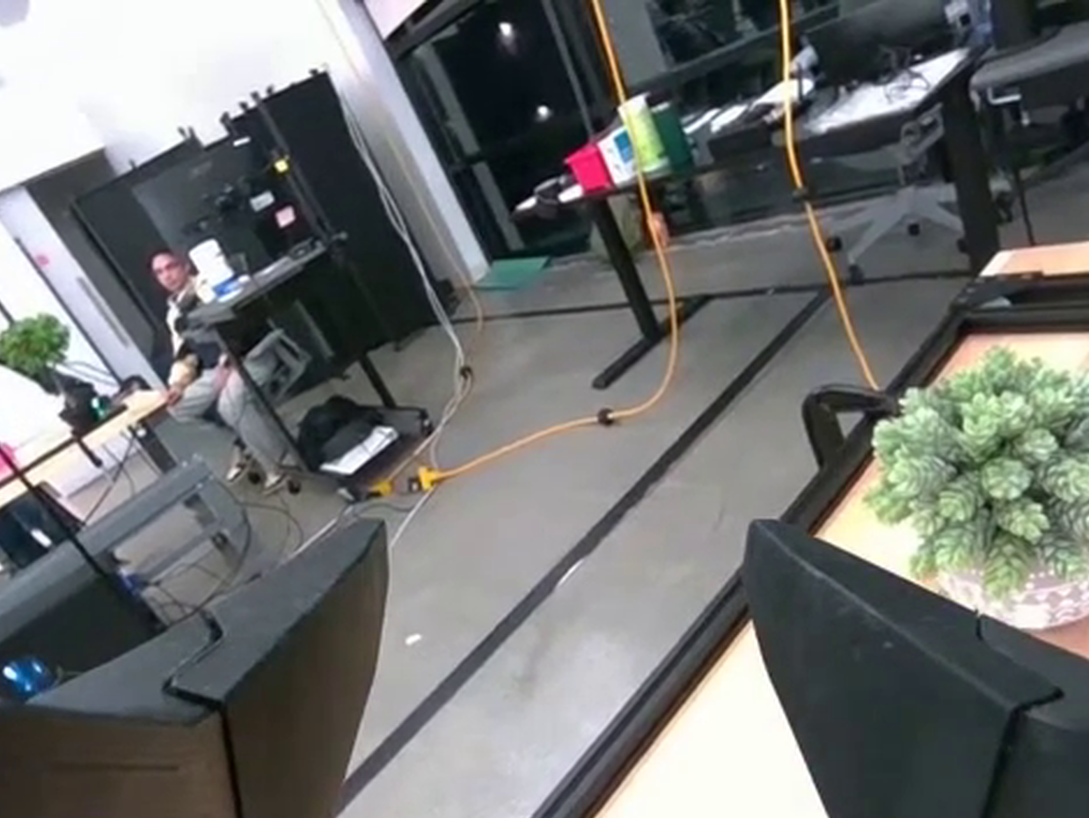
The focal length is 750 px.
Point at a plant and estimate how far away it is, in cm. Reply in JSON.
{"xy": [1032, 485], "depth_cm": 38.0}
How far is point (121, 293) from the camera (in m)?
4.21
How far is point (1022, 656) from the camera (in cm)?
6.5
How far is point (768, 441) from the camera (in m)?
2.49
